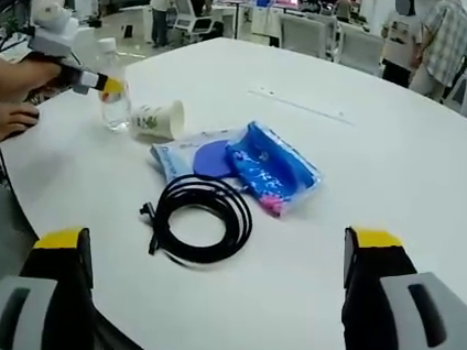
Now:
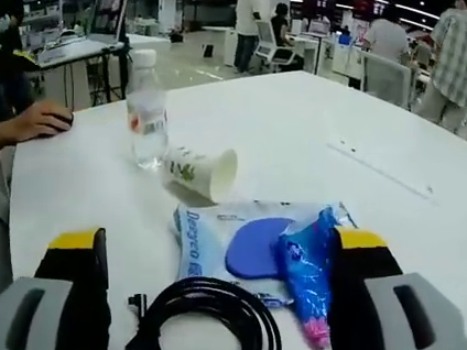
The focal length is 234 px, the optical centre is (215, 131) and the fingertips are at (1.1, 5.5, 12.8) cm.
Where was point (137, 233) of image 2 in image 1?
[126, 172]
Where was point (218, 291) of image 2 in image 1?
[199, 188]
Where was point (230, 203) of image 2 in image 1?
[186, 137]
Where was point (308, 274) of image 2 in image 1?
[252, 167]
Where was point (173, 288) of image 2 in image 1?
[169, 190]
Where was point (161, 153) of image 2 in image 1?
[127, 115]
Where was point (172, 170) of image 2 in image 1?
[139, 124]
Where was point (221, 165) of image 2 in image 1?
[174, 111]
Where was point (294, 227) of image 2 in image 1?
[234, 141]
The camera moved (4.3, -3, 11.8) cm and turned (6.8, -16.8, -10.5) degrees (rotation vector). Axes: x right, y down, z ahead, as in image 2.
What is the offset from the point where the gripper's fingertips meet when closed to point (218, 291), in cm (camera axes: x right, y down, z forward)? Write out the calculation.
Same point in image 1: (199, 188)
Lens distortion: too large to triangulate
Depth ~ 17.1 cm
Right of the camera ~ 0.2 cm
Down from the camera ~ 14.1 cm
Offset = (right, down, depth) - fingertips = (0.2, 14.1, 17.1) - (1.1, 5.5, 12.8) = (-0.9, 8.6, 4.3) cm
Between the fingers? no
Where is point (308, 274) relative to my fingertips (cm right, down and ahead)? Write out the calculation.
Same point in image 1: (252, 167)
Lens distortion: too large to triangulate
Depth ~ 17.9 cm
Right of the camera ~ 8.9 cm
Down from the camera ~ 13.7 cm
Offset = (right, down, depth) - fingertips = (8.9, 13.7, 17.9) - (1.1, 5.5, 12.8) = (7.8, 8.2, 5.1) cm
Between the fingers? no
